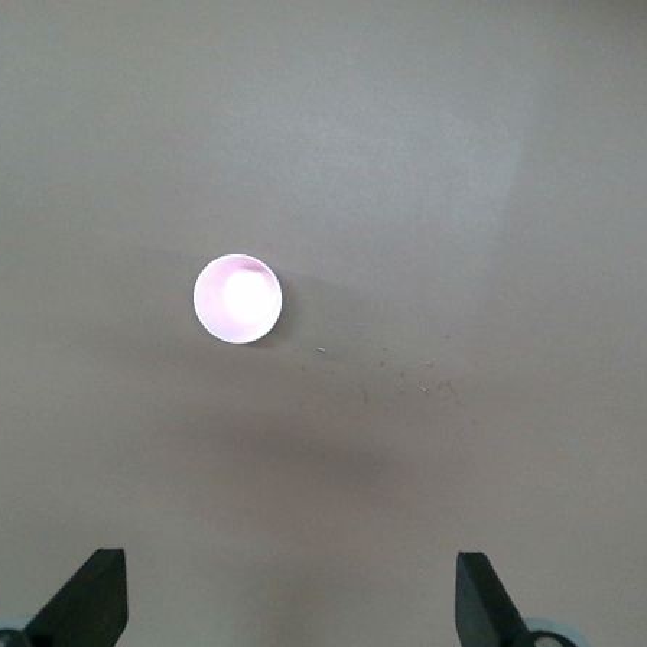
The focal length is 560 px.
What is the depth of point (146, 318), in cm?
57.0
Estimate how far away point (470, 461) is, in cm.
59.3
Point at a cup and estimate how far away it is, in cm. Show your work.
Pixel: (237, 298)
Edge pixels: (237, 254), (237, 344)
Span in pixels = 344 − 254 = 90 px
Physical span ≈ 8.6 cm
Distance = focal length × physical span / span in pixels = 560 × 8.6 / 90 = 53.5 cm
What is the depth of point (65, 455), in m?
0.60
